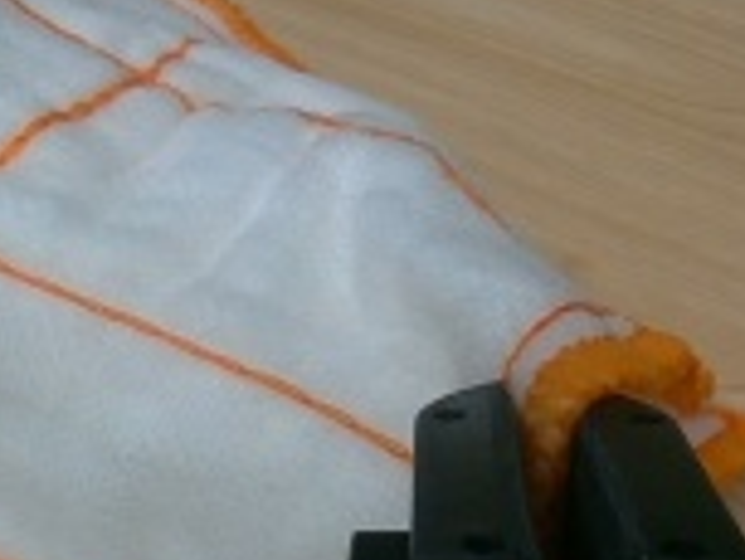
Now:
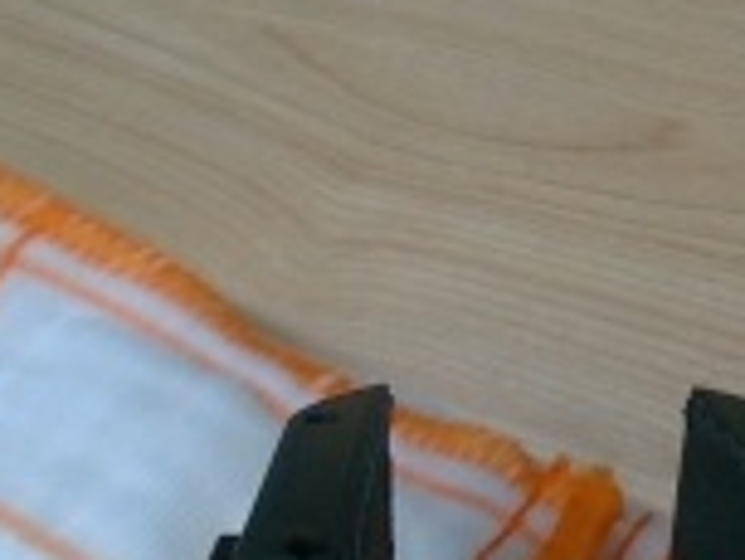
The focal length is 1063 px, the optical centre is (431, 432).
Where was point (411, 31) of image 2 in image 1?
hidden
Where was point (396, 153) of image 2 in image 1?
hidden
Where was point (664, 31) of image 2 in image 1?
[579, 160]
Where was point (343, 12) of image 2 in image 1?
hidden
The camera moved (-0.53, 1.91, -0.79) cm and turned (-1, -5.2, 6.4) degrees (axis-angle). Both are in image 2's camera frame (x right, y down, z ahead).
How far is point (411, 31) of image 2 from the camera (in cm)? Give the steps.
Same point in image 1: hidden, so can't triangulate
Depth ≈ 22.5 cm
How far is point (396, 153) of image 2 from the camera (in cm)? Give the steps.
Same point in image 1: hidden, so can't triangulate
Depth ≈ 20.6 cm
